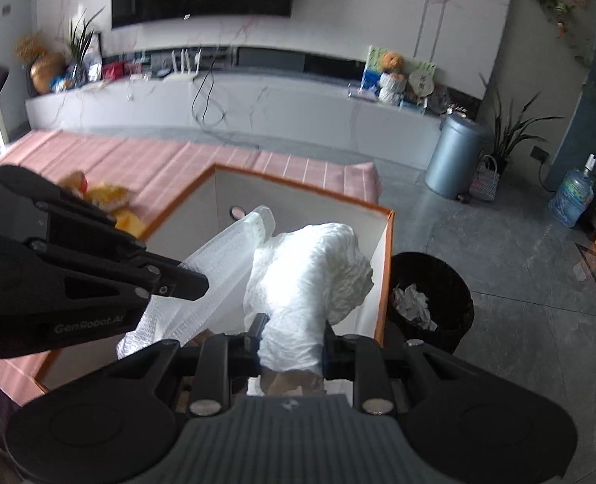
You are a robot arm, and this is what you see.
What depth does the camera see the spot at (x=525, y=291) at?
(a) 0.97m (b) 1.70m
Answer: (a) 0.97m
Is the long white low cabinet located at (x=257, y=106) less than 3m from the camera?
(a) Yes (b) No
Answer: (a) Yes
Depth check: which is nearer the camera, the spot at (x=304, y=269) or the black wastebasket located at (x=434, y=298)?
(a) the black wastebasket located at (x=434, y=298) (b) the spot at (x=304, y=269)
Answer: (b) the spot at (x=304, y=269)
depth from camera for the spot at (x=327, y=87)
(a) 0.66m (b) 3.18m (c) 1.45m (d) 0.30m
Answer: (c) 1.45m
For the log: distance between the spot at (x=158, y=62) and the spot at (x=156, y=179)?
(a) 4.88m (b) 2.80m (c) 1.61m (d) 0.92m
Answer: (c) 1.61m
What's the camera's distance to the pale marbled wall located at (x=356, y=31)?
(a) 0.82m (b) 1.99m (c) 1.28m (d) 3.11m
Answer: (c) 1.28m
